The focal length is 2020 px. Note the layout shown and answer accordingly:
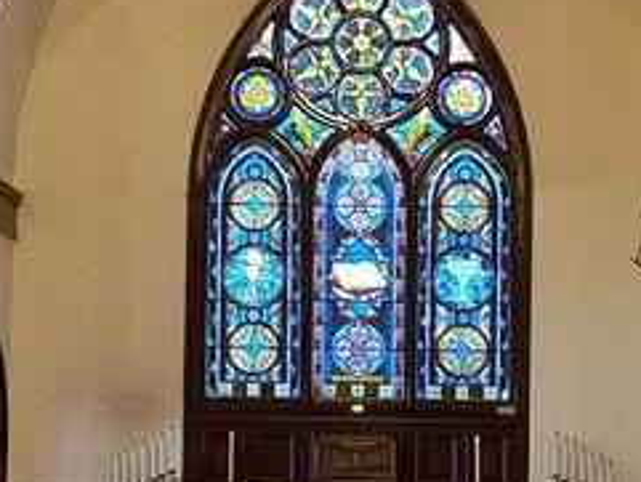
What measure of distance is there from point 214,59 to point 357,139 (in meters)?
1.35

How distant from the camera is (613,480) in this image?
15.7 m

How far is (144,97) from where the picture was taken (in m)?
16.1

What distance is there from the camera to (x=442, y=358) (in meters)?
16.2

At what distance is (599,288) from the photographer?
15.9 metres

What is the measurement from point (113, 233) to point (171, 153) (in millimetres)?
793

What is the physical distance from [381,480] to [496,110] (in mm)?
3149

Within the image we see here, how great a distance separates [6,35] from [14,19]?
0.17 meters

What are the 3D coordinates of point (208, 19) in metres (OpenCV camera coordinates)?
(-0.89, -1.77, 16.24)

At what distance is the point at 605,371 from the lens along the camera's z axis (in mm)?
15840

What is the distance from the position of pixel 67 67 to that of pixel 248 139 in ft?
5.12

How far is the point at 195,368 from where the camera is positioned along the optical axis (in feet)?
52.4

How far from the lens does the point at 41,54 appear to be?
16.0 meters

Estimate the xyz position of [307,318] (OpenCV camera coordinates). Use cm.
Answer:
(-11, 62, 1624)

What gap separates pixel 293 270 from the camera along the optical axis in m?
16.3

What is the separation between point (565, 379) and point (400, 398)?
52.3 inches

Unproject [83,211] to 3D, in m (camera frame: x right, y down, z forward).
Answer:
(-1.86, -0.23, 15.95)

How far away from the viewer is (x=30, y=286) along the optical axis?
15.8 m
